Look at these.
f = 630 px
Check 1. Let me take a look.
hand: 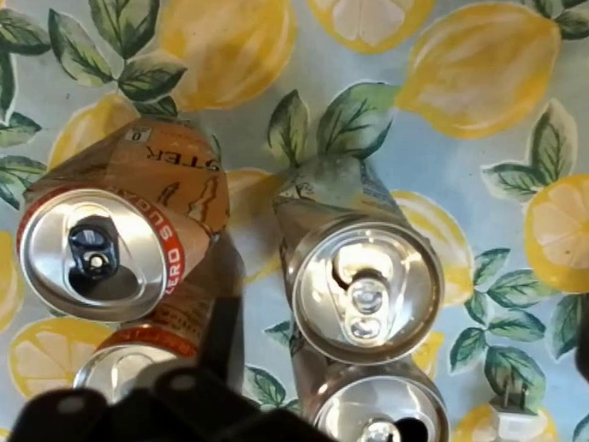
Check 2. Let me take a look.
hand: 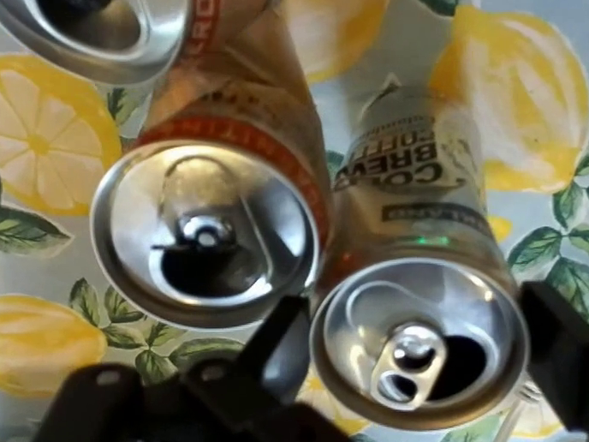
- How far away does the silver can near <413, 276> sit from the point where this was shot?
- 0.145 m.
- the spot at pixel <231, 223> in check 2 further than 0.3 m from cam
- No.
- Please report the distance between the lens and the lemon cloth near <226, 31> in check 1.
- 0.341 m.
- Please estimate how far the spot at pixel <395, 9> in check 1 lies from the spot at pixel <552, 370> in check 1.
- 0.244 m.
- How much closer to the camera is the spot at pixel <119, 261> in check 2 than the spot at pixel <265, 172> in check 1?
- 0.210 m.
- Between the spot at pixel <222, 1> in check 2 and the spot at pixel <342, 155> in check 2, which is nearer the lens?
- The spot at pixel <222, 1> in check 2.
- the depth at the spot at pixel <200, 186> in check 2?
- 0.141 m.
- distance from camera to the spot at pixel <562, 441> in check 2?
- 0.358 m.
